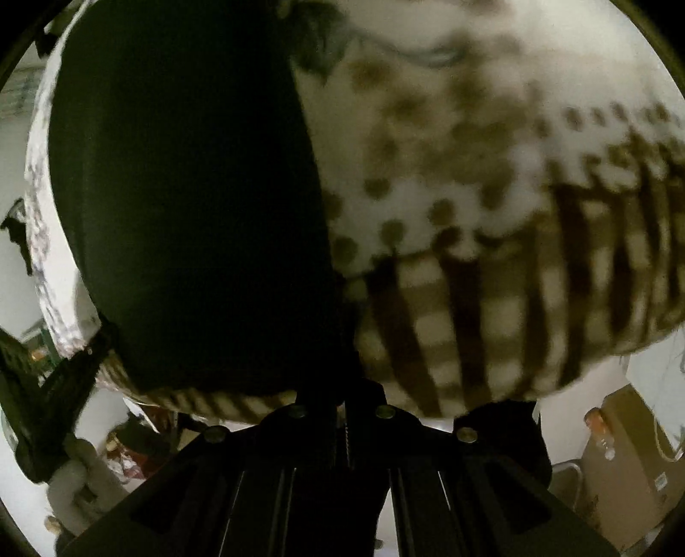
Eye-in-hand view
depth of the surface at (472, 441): 6.8 centimetres
